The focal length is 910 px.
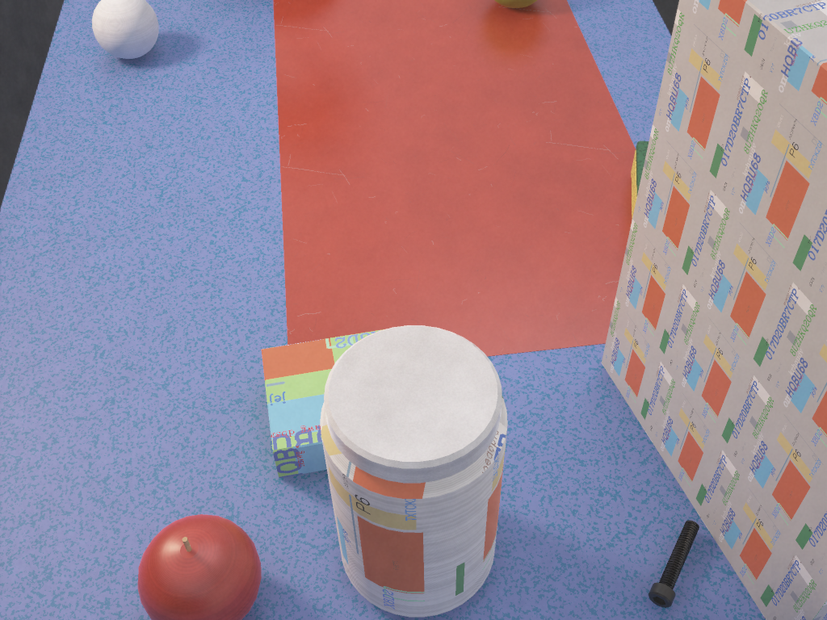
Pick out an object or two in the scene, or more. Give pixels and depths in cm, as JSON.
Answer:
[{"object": "jar", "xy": [415, 467], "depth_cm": 36.7}]

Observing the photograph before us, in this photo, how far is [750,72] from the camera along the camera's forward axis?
0.361 m

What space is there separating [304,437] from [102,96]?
43.0 centimetres

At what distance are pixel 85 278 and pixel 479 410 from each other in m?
0.370

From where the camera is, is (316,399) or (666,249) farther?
(316,399)

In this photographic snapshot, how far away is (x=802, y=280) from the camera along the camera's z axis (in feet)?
1.197

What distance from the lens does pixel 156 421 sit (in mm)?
557

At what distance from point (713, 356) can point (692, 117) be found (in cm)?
11.7

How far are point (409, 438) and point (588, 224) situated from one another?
341 mm

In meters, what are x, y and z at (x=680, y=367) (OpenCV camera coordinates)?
(0.141, 0.031, 0.481)

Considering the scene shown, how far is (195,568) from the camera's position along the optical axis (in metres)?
0.433

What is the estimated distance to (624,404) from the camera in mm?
559

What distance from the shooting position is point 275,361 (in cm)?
55.0

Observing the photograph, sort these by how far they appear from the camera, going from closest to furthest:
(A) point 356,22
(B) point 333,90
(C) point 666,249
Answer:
(C) point 666,249
(B) point 333,90
(A) point 356,22

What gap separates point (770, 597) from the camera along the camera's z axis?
17.94 inches

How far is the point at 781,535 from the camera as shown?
0.431 m

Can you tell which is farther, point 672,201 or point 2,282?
point 2,282

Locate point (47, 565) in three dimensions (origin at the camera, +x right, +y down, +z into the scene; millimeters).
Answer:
(-199, 139, 495)
